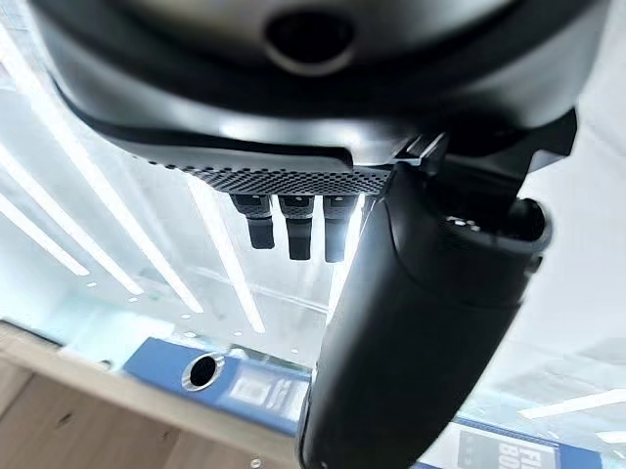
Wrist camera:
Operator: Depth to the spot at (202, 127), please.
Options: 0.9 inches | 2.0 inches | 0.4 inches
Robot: 2.0 inches
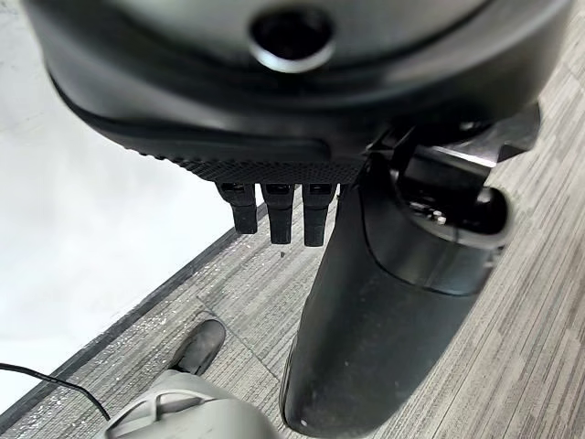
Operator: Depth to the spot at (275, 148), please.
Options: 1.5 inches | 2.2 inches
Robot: 2.2 inches
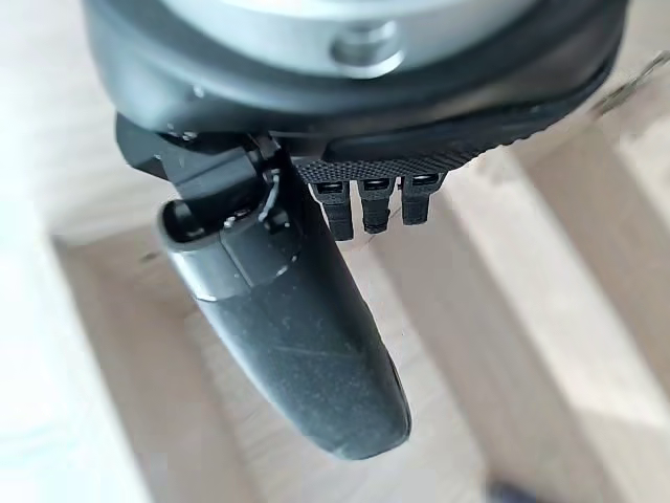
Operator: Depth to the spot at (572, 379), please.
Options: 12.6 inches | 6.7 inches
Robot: 12.6 inches
